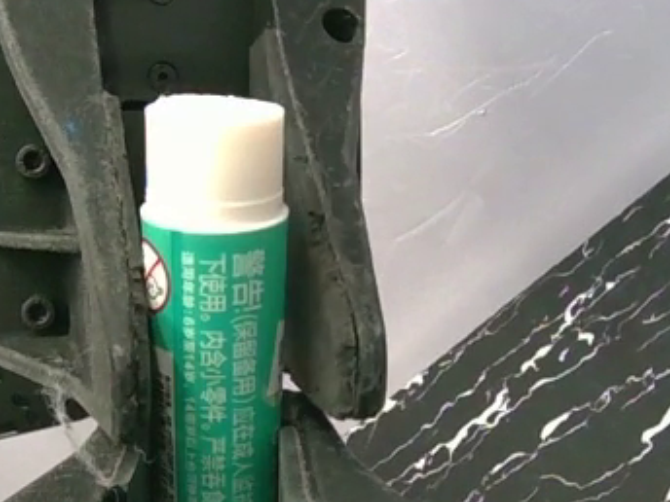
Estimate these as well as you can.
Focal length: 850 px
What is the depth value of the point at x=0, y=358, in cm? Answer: 15.8 centimeters
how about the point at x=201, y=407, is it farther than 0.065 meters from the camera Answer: Yes
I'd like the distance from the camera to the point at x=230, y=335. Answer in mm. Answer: 105 millimeters
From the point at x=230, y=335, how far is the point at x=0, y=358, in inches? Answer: 2.9 inches
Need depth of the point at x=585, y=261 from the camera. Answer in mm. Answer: 691 millimeters
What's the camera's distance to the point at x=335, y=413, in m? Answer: 0.113 meters
